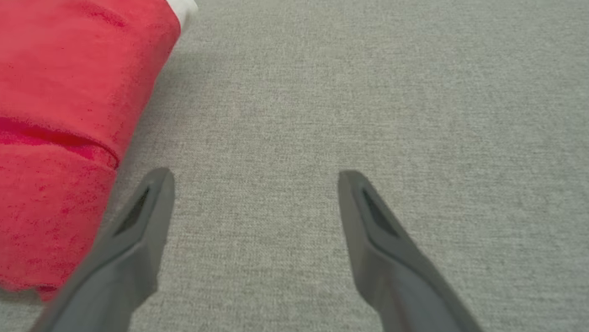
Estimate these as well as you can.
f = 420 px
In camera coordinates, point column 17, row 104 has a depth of 15cm.
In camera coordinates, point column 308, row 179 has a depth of 19cm.
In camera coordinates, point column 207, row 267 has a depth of 16cm.
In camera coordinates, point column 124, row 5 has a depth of 20cm.
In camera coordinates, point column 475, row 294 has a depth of 16cm.
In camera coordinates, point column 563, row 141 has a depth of 21cm.
